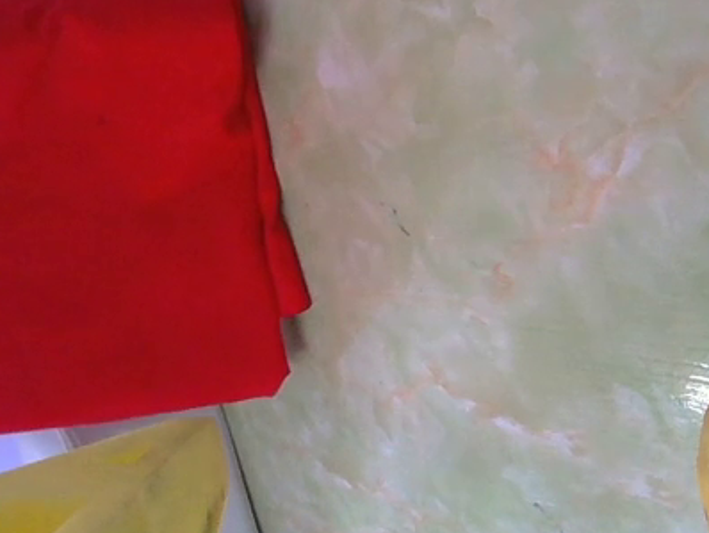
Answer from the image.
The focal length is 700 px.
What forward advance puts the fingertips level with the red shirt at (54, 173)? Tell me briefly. That'd be 17.8 cm.
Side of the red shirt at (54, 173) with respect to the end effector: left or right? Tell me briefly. Confirmed: left.
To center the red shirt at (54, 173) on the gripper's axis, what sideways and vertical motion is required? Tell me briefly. Shift 15.8 cm to the left and 4.3 cm down.
